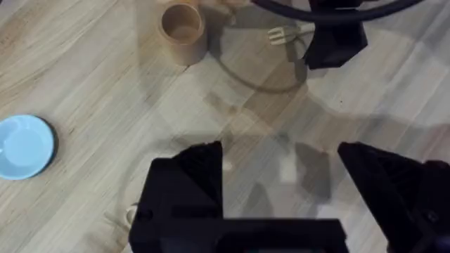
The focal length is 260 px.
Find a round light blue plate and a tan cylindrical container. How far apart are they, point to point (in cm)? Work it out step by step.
Round light blue plate: pixel (24, 146), depth ≈ 31.6 cm
Tan cylindrical container: pixel (182, 30), depth ≈ 33.6 cm
Difference across the image ≈ 24.4 cm
Depth difference = 33.6 - 31.6 = 2.0 cm
Total distance = √(difference across the image² + depth difference²) = √(24.4² + 2.0²) = 24.5 cm
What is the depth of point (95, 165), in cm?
32.0
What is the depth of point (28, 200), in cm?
31.0
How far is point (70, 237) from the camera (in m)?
0.305
